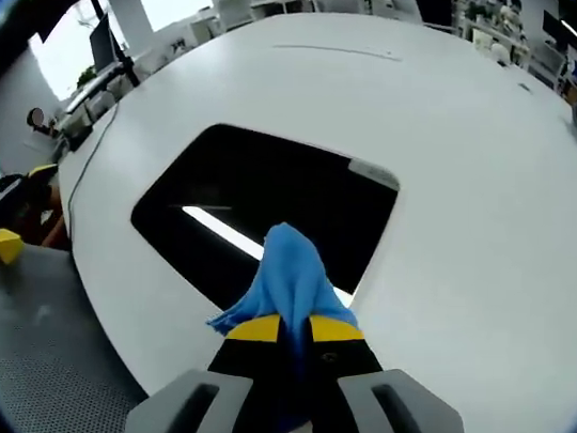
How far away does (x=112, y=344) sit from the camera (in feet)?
0.422

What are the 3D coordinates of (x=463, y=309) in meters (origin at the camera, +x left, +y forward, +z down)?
(-0.118, 0.109, 0.062)

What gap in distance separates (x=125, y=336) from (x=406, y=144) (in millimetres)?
308

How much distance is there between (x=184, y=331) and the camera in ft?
0.437

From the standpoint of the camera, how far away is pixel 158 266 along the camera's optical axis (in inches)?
6.46

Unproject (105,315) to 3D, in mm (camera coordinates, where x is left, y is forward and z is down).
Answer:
(171, 144, 94)

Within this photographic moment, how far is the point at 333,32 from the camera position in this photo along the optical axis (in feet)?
1.467

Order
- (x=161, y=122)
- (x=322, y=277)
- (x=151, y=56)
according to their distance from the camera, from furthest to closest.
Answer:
(x=151, y=56) → (x=161, y=122) → (x=322, y=277)

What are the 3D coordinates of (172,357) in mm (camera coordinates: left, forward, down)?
(82, 123, 101)

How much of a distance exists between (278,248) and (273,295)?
0.087 feet

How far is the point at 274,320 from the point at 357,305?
0.057m

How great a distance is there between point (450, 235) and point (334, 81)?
0.250 metres

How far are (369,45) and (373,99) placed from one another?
0.270 meters

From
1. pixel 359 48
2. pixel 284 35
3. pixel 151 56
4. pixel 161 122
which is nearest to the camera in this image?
pixel 161 122

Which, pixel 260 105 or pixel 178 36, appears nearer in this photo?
pixel 260 105

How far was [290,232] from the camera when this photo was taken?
129 mm

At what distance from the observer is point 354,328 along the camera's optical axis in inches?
3.53

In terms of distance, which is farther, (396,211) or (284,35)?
(284,35)

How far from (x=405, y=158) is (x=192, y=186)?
0.199 m

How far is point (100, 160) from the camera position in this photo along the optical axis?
0.974 feet

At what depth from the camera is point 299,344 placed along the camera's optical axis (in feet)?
0.312

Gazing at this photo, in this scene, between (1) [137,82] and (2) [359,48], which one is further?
(1) [137,82]

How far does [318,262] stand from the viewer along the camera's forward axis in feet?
0.399
